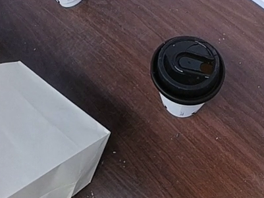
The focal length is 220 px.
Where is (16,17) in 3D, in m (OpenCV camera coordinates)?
(-0.289, -0.215, 0.495)

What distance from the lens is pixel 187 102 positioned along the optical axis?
241 millimetres

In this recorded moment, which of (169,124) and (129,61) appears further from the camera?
(129,61)

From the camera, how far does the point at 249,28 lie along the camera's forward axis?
1.278ft

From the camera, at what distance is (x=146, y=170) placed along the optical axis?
32.6cm

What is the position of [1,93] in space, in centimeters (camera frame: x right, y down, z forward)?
(-16.8, -1.0, 25.6)

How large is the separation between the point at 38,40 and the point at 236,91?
0.408 m

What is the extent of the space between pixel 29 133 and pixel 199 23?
0.354 metres

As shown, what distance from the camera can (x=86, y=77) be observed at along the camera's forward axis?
1.302 feet

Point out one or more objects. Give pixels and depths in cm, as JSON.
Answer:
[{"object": "lid", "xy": [187, 73], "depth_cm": 24.1}]

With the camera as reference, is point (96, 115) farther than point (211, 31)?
No

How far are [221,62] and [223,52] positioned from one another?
15.1 cm

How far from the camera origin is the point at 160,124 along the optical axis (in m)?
0.348

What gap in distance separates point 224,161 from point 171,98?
0.152 meters

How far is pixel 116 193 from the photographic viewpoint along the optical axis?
31.9 cm

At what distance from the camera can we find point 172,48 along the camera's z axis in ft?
0.834

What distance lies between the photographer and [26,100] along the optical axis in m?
0.265

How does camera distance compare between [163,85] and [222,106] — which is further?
[222,106]
